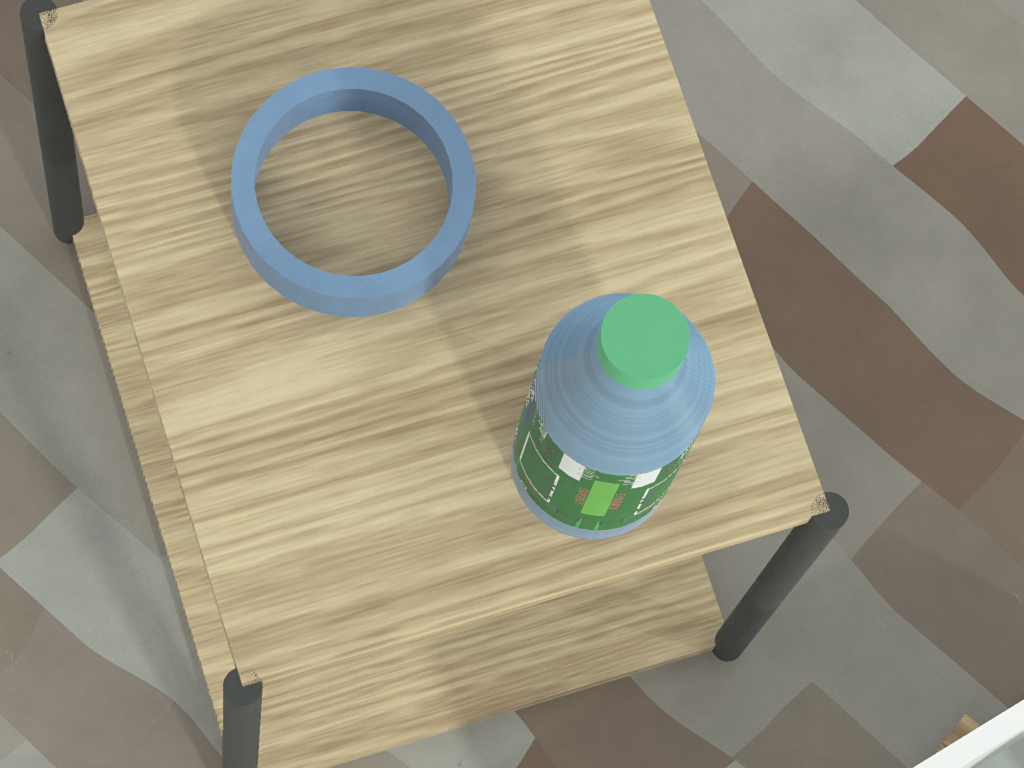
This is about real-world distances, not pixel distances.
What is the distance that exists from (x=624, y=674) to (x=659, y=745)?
3.6 centimetres

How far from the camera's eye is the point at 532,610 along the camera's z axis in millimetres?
1475

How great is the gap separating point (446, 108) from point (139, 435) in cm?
29.0

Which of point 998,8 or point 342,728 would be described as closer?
point 342,728

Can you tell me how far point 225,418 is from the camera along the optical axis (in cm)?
122.7

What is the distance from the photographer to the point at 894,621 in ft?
4.922

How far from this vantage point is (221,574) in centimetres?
121.0

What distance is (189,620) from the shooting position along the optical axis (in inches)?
57.49

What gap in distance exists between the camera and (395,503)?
122.3 centimetres

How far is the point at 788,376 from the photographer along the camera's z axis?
1.529 meters

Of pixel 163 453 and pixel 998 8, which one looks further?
pixel 998 8

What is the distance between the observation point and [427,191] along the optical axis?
1.259m

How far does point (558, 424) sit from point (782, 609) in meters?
0.406

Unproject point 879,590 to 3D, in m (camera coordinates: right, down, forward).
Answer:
(0.172, 0.096, 1.504)

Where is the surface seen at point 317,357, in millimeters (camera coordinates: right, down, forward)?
(-75, -10, 1237)

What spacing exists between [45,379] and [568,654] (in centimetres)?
27.5

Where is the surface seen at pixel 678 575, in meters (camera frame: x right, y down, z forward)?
(0.077, 0.088, 1.486)

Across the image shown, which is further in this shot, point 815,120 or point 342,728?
point 815,120

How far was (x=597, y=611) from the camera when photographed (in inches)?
58.18

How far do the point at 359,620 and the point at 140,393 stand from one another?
1.024 feet

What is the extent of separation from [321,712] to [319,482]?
25.6 centimetres
